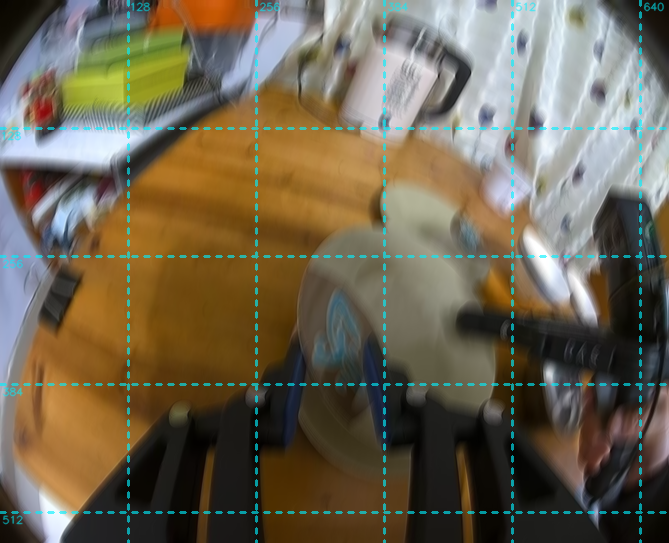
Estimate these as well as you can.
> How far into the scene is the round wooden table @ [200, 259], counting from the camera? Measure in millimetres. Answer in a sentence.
The round wooden table @ [200, 259] sits 174 mm from the camera.
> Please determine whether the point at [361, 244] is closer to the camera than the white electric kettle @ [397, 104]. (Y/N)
Y.
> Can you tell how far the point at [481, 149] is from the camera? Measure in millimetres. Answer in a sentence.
The depth at the point at [481, 149] is 579 mm.
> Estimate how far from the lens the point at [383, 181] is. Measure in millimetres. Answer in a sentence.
From where the picture was taken, the point at [383, 181] is about 319 mm away.
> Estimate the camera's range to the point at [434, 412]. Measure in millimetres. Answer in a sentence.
Seen from the camera, the point at [434, 412] lies at a depth of 66 mm.
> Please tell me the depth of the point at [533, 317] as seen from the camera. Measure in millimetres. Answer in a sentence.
The estimated depth of the point at [533, 317] from the camera is 155 mm.
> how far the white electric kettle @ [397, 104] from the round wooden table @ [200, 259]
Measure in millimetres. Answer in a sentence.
As the crow flies, the white electric kettle @ [397, 104] to the round wooden table @ [200, 259] is 402 mm.
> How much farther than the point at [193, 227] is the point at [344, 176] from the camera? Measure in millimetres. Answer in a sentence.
The point at [344, 176] is farther from the camera than the point at [193, 227] by 106 mm.
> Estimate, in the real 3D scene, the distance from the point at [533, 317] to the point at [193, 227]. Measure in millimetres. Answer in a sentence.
The point at [533, 317] and the point at [193, 227] are 284 mm apart.
